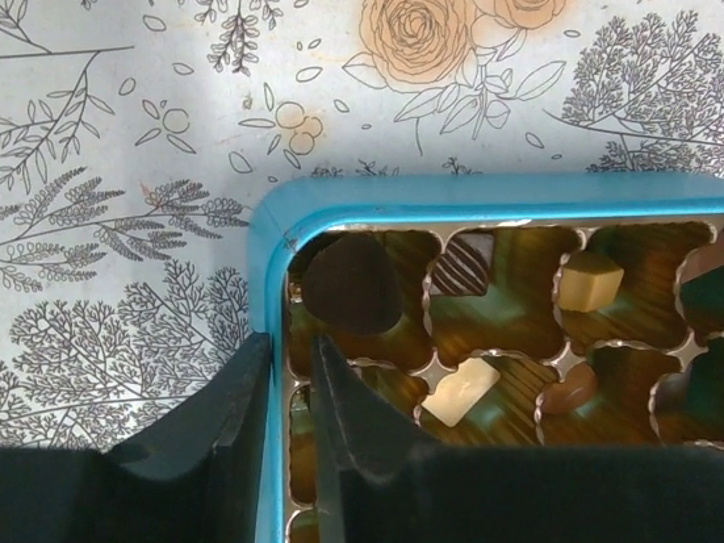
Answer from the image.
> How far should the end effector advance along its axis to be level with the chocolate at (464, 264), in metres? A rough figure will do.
0.04 m
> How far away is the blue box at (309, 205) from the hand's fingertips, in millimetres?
37 mm
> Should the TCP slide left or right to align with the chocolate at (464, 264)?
Right
